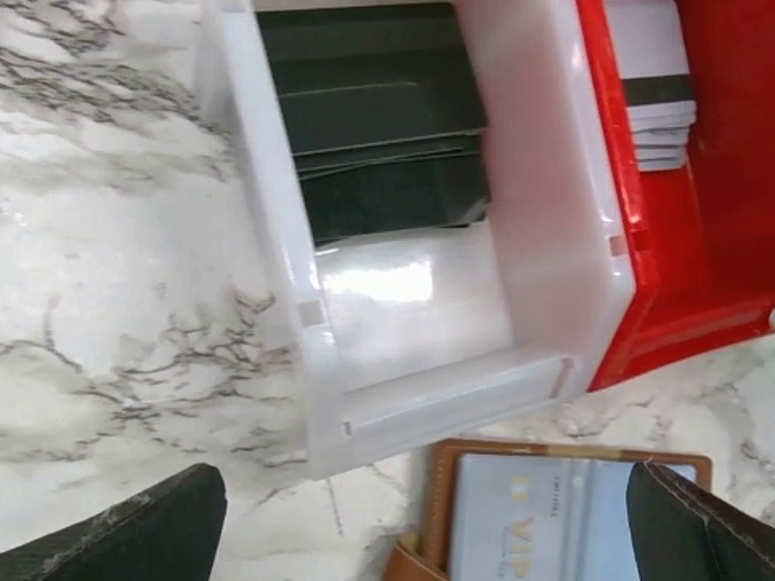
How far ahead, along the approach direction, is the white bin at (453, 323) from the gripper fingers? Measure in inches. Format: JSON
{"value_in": 5.4}
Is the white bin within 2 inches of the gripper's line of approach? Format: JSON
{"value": false}
